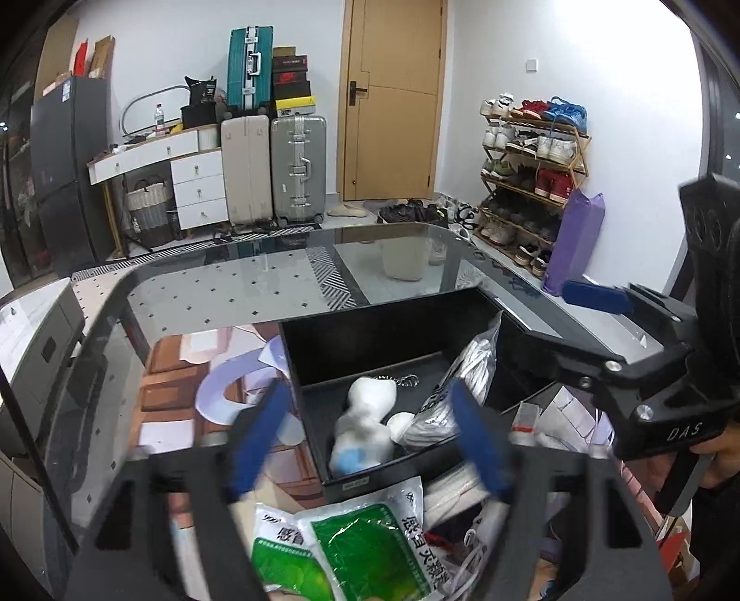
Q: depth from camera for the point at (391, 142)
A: 1.91 meters
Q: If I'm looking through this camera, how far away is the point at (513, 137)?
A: 1.17 meters
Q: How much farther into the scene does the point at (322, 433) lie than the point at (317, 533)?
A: 0.09 meters
